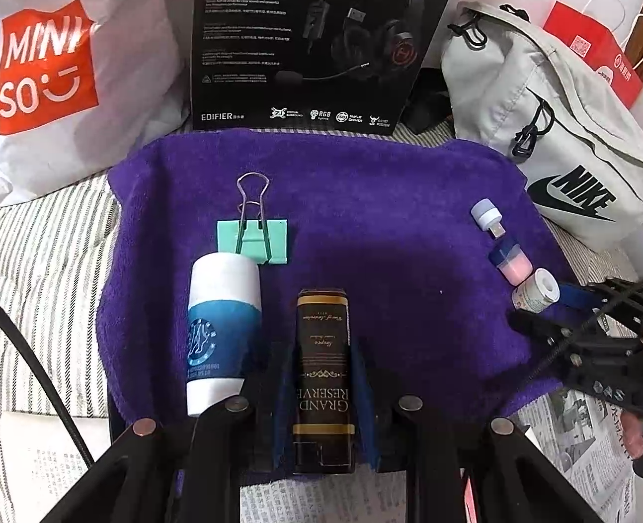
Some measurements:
Operator: What's the depth of point (339, 107) in this frame? Reply in plain English.
Robot: The range from the camera to point (339, 107) is 0.269 m.
Operator: Tell me the distance from the viewpoint to point (492, 263). Reply in plain English.
Robot: Point (492, 263) appears at a camera distance of 0.226 m.
Operator: Tell me which of point (223, 426) and point (515, 306) is more distant from the lens. Reply in plain English.
Robot: Of point (223, 426) and point (515, 306), the one farther from the camera is point (515, 306).
Operator: Where along the depth axis is point (264, 137), counting from the camera? Reply in plain English.
Robot: In this image, the depth of point (264, 137) is roughly 0.204 m.
Operator: How far apart are point (515, 306) and point (264, 137) in real space, point to point? Reply in plain English.
Robot: The distance of point (515, 306) from point (264, 137) is about 0.233 m.
Operator: Okay, point (384, 357) versus point (535, 189): which one's closer to the camera? Reply in plain English.
Robot: Measured from the camera, the closer of point (384, 357) and point (535, 189) is point (384, 357).
Operator: Q: distance between point (384, 357) and point (223, 426)? Reply in plain English.
Robot: From point (384, 357) to point (223, 426) it is 0.117 m.
